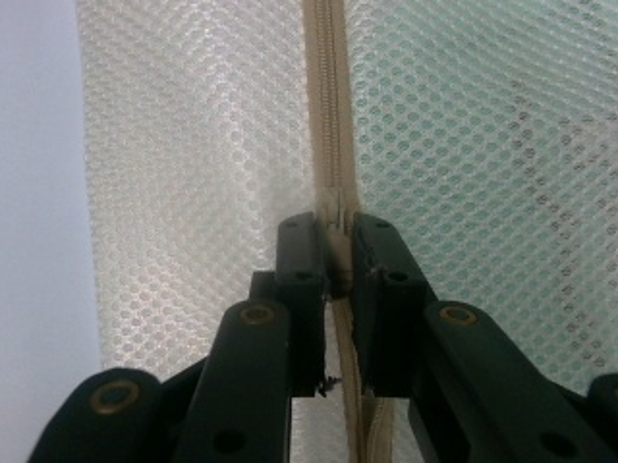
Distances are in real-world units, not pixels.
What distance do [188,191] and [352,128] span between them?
0.186 ft

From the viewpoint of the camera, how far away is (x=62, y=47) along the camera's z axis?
0.140m

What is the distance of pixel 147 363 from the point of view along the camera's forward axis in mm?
133

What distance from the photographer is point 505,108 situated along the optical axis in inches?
5.08

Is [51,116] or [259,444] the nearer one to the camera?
[259,444]

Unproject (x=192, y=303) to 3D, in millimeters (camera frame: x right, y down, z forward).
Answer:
(-37, 23, 133)

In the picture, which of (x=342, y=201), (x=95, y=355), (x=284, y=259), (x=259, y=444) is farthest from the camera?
(x=95, y=355)

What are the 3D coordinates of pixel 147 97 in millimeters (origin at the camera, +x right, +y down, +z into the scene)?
(-52, -43, 133)

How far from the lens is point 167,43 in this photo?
0.131 metres

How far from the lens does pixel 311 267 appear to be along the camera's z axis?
81 mm

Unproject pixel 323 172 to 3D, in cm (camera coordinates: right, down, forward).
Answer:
(0.4, -1.5, 11.1)

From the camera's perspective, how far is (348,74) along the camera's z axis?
0.109 meters

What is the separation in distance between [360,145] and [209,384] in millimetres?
73

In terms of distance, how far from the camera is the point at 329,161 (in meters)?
0.110

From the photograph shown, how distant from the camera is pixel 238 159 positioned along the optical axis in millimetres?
130

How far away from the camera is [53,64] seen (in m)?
0.140

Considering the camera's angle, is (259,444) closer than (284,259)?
Yes

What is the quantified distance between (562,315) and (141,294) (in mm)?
132

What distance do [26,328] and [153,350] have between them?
47 millimetres

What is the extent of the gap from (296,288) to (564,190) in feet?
0.326

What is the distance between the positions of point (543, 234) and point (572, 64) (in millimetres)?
52

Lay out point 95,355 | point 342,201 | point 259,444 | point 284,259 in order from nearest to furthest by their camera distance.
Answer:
point 259,444 < point 284,259 < point 342,201 < point 95,355
